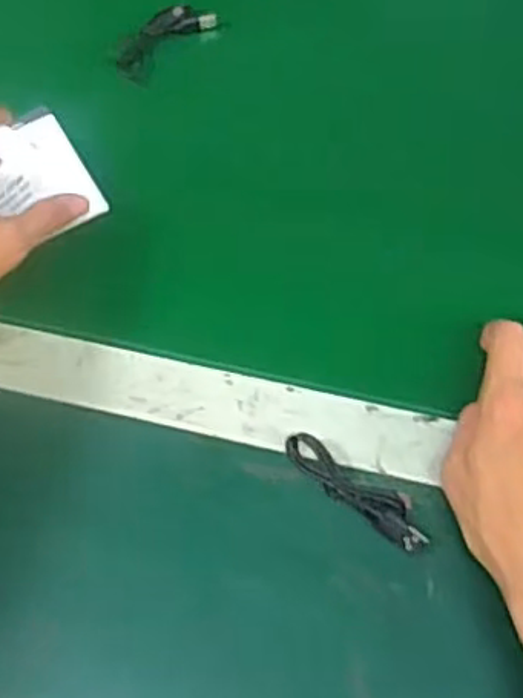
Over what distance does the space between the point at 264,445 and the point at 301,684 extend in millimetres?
122

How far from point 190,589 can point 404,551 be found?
11.4 centimetres

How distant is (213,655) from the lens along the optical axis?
47.8 cm

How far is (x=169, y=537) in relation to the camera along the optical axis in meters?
0.495

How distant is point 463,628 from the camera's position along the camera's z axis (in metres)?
0.472

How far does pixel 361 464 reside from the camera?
0.509 meters

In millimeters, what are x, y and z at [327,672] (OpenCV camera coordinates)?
(33, 163, 476)

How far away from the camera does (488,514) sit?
1.504ft

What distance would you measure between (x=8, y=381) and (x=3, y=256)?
0.084m

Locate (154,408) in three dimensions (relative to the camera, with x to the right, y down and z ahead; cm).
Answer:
(-6.2, 3.3, 52.0)

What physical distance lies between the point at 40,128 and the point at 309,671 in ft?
1.257

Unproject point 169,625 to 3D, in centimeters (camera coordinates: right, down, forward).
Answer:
(-4.8, 14.2, 48.0)

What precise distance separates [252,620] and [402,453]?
12.1 cm

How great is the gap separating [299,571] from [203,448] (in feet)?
0.275

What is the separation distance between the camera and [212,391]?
52.5 centimetres

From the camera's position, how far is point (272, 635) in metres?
0.482

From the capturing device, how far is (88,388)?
525 mm

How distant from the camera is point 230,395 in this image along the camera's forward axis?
524 mm
